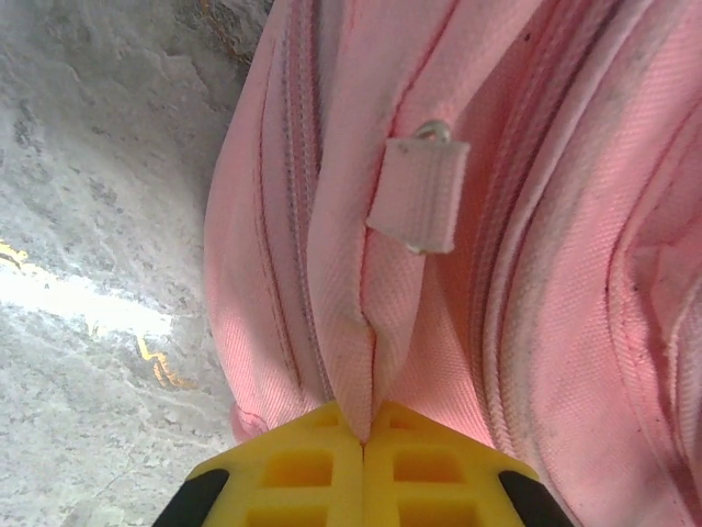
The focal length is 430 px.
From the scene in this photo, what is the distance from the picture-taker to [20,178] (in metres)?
0.103

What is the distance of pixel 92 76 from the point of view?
0.101 metres

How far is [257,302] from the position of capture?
0.106m

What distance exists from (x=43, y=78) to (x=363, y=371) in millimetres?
97

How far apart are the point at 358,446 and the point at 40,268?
0.324 ft

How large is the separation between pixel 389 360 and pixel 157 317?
9.0cm

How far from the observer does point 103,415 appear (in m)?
0.141

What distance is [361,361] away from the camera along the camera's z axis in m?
0.076

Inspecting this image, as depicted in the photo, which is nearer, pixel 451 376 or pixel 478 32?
pixel 478 32

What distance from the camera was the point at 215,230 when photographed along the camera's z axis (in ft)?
0.384

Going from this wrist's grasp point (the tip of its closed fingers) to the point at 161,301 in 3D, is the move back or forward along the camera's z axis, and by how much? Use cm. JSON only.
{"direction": "forward", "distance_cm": 4.1}

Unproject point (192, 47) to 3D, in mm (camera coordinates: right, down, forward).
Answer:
(-42, -55, 108)

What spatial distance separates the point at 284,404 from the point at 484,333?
5.3 centimetres

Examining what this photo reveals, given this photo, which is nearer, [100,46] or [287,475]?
[287,475]

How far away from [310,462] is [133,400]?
0.100 meters

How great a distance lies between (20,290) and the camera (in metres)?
0.113

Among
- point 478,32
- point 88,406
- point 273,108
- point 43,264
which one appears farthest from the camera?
point 88,406

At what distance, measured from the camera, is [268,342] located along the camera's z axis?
0.353 ft

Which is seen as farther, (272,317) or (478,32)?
(272,317)

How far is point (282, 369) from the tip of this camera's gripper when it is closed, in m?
0.026

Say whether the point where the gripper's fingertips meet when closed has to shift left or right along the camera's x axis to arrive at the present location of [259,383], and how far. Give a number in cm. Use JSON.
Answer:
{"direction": "left", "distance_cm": 2.7}

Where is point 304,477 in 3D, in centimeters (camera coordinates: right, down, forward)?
(-0.9, 3.5, 7.1)

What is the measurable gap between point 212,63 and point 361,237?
7.5 centimetres

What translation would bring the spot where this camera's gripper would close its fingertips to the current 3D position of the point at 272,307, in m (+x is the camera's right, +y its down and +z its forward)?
(-0.021, -0.025, 0.010)

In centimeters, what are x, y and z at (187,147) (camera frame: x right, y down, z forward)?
(-4.7, -3.2, 11.8)

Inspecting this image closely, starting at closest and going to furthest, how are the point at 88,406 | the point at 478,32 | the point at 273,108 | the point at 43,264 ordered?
the point at 478,32 → the point at 273,108 → the point at 43,264 → the point at 88,406

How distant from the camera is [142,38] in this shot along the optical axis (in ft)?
0.336
